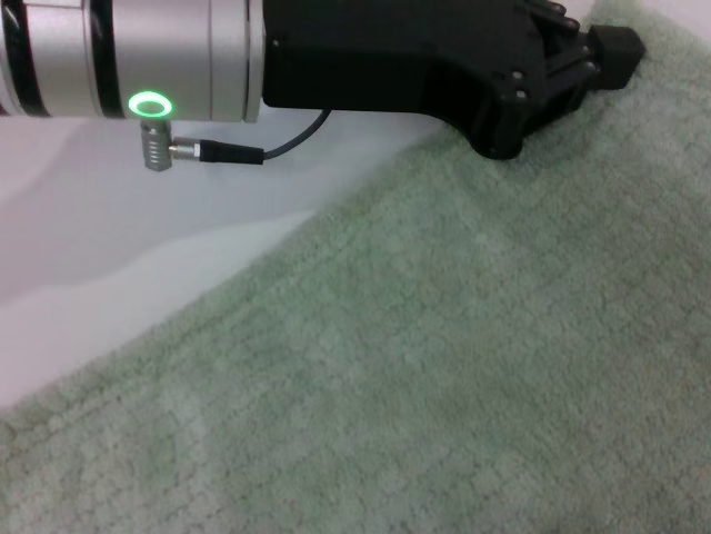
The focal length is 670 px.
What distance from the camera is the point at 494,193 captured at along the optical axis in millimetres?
252

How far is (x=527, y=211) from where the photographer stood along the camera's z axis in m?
0.246

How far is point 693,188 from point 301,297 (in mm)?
143

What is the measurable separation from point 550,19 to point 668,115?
0.055m

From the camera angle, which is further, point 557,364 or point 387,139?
point 387,139

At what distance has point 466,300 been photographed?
237 mm

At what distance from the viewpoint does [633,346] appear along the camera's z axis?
0.215m

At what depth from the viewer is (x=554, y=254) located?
23.6 cm

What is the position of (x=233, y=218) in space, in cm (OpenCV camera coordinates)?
(-5.5, -2.1, 28.4)

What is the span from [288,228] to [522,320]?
0.102 metres

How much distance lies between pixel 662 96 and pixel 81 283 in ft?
0.801

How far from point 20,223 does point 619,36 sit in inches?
10.60

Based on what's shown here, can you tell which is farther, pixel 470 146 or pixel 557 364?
pixel 470 146

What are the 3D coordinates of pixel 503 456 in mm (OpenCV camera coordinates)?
(44, 59, 211)

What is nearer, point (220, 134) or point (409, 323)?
point (409, 323)

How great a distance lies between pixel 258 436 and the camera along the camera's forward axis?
9.21 inches

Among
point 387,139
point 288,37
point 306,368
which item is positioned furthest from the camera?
point 387,139

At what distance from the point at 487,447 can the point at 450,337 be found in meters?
0.039

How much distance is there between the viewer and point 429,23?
223 mm

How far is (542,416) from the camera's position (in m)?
0.213

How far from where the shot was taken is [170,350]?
0.256m

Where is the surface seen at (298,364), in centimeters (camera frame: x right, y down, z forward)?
(-2.3, 3.4, 24.2)

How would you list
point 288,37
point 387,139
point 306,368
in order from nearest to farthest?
point 288,37, point 306,368, point 387,139
